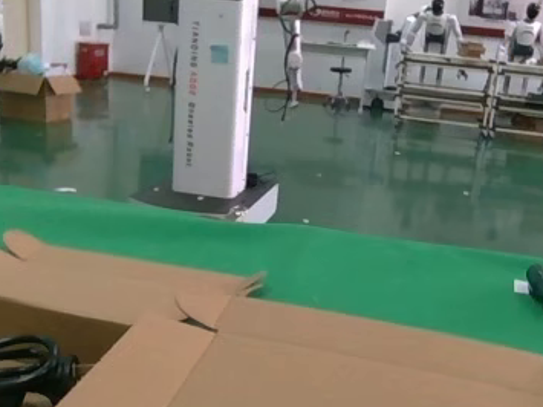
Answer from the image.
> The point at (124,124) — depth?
Roughly 5227 mm
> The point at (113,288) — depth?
Roughly 565 mm
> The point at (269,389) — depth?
Roughly 401 mm
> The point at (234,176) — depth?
Roughly 2618 mm
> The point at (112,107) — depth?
Roughly 5868 mm
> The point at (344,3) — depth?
Roughly 6331 mm
